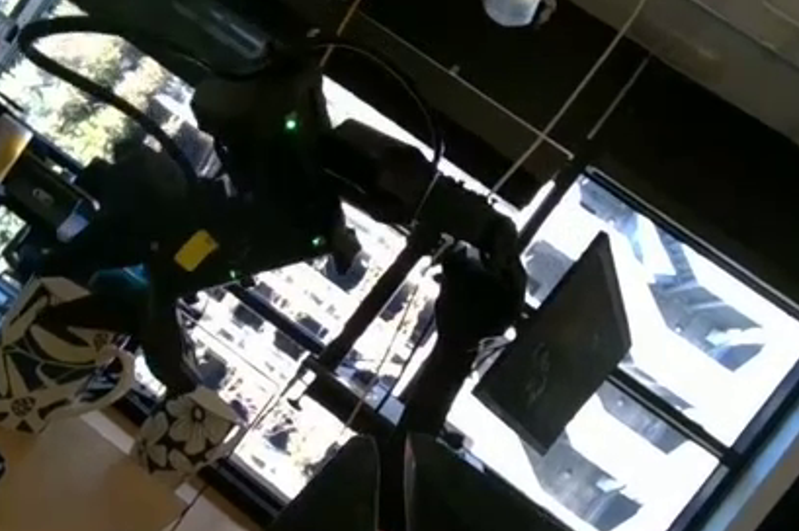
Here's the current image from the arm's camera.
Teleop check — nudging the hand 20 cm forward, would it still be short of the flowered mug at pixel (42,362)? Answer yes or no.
Yes
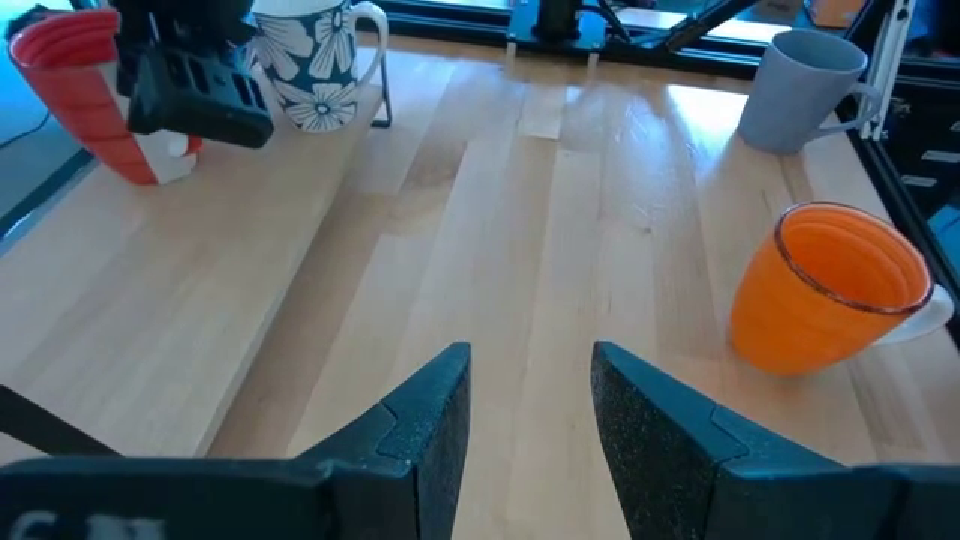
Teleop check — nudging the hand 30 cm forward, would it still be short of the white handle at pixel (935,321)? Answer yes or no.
No
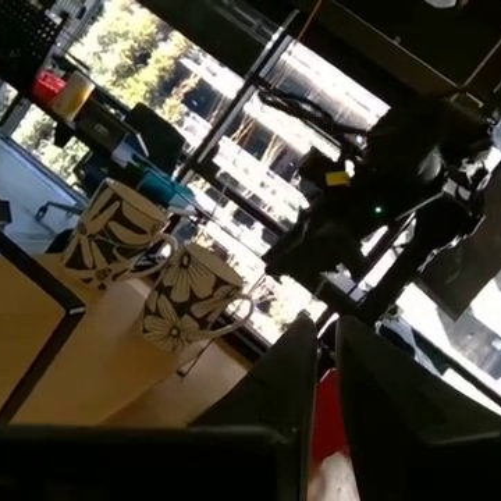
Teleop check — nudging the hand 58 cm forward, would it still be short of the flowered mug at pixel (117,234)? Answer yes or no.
No
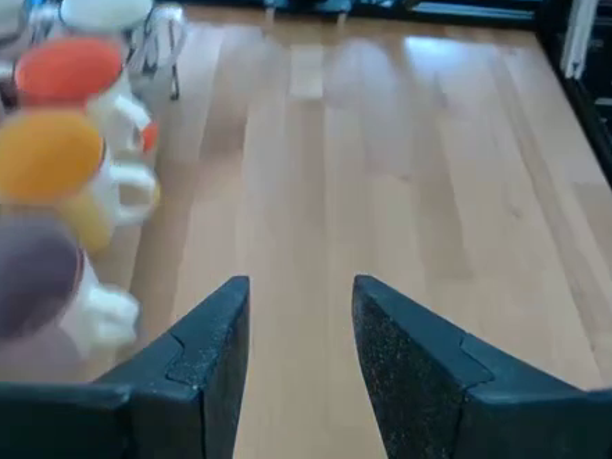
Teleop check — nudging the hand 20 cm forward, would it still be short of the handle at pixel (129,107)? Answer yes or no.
Yes
